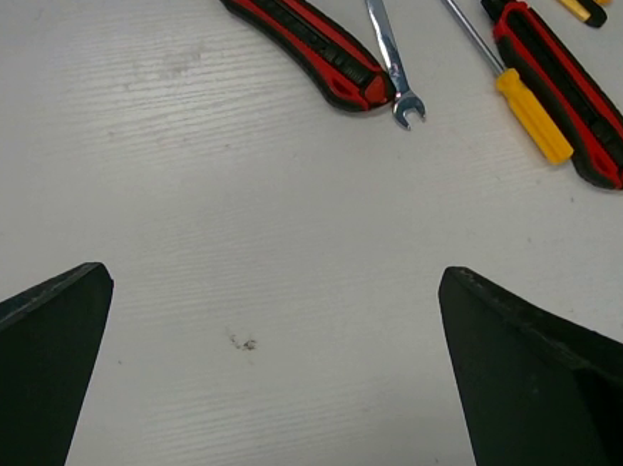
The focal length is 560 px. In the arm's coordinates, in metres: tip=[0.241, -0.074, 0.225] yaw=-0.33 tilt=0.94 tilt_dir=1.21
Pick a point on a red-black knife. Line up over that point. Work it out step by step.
Red-black knife: at (292, 10)
Spot straight below the gripper: (275, 260)
Error right in the picture ≈ 0.010 m
Error up in the picture ≈ 0.157 m
Picture right, in the arm's axes = (cos(yaw), sin(yaw)) = (cos(-0.33), sin(-0.33)) = (0.946, -0.324)
Picture up, in the arm's axes = (-sin(yaw), cos(yaw)) = (0.324, 0.946)
Move = error right × picture right + error up × picture up = 0.010 × (0.946, -0.324) + 0.157 × (0.324, 0.946) = (0.060, 0.145) m
Target = tip + move = (0.241, -0.074) + (0.060, 0.145) = (0.301, 0.071) m
Distance to move = √(0.060² + 0.145²) = 0.157 m
Lined up to begin with (within 0.02 m)? 0.157 ≥ 0.02, so no
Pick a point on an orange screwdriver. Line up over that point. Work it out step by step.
Orange screwdriver: at (492, 63)
Spot straight below the gripper: (275, 260)
Error right in the picture ≈ 0.142 m
Error up in the picture ≈ 0.129 m
Picture right, in the arm's axes = (cos(yaw), sin(yaw)) = (cos(-0.33), sin(-0.33)) = (0.946, -0.324)
Picture up, in the arm's axes = (-sin(yaw), cos(yaw)) = (0.324, 0.946)
Move = error right × picture right + error up × picture up = 0.142 × (0.946, -0.324) + 0.129 × (0.324, 0.946) = (0.176, 0.076) m
Target = tip + move = (0.241, -0.074) + (0.176, 0.076) = (0.417, 0.002) m
Distance to move = √(0.176² + 0.076²) = 0.192 m
Lined up to begin with (within 0.02 m)? 0.192 ≥ 0.02, so no
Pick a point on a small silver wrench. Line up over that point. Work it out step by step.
Small silver wrench: at (378, 27)
Spot straight below the gripper: (275, 260)
Error right in the picture ≈ 0.067 m
Error up in the picture ≈ 0.153 m
Picture right, in the arm's axes = (cos(yaw), sin(yaw)) = (cos(-0.33), sin(-0.33)) = (0.946, -0.324)
Picture up, in the arm's axes = (-sin(yaw), cos(yaw)) = (0.324, 0.946)
Move = error right × picture right + error up × picture up = 0.067 × (0.946, -0.324) + 0.153 × (0.324, 0.946) = (0.113, 0.123) m
Target = tip + move = (0.241, -0.074) + (0.113, 0.123) = (0.354, 0.049) m
Distance to move = √(0.113² + 0.123²) = 0.167 m
Lined up to begin with (within 0.02 m)? 0.167 ≥ 0.02, so no
